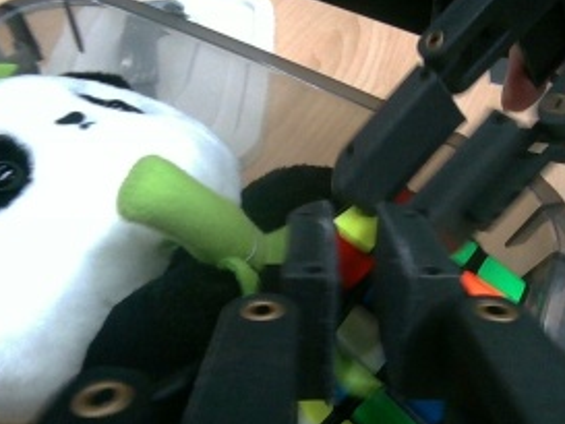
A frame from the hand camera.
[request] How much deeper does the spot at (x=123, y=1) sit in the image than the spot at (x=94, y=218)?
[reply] 2.8 inches
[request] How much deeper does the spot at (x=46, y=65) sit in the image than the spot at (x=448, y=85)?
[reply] 3.3 inches
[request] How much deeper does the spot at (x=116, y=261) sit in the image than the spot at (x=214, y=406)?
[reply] 3.3 inches
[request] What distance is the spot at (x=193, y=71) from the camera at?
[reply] 8.1 inches
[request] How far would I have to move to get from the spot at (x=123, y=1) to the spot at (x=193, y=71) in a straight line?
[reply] 1.8 inches
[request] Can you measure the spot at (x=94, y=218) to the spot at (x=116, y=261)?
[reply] 0.6 inches
